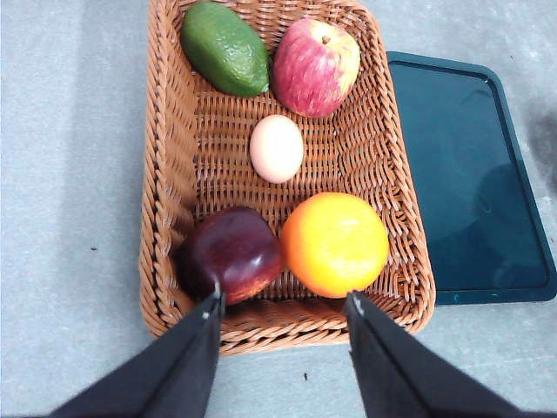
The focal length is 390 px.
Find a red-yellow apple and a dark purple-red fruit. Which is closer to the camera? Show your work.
Red-yellow apple: pixel (315, 66), depth ≈ 30.6 cm
Dark purple-red fruit: pixel (231, 252), depth ≈ 24.3 cm
Compare the depths: 24.3 < 30.6
Closer to the camera: dark purple-red fruit
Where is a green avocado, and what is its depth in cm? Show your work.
Position in the image: (224, 48)
Opposite edges: (201, 75), (250, 27)
Size in the image = √((250 − 201)² + (75 − 27)²) = 69 px
Actual size ≈ 5.6 cm
Distance from the camera = focal length × actual size / size in the image = 390 × 5.6 / 69 = 31.7 cm
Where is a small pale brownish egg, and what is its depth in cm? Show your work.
Position in the image: (277, 148)
Opposite edges: (277, 114), (277, 183)
Size in the image = 183 − 114 = 69 px
Actual size ≈ 5.6 cm
Distance from the camera = focal length × actual size / size in the image = 390 × 5.6 / 69 = 31.7 cm
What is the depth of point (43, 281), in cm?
27.2
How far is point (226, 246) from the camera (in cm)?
24.4
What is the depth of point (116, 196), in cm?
30.6
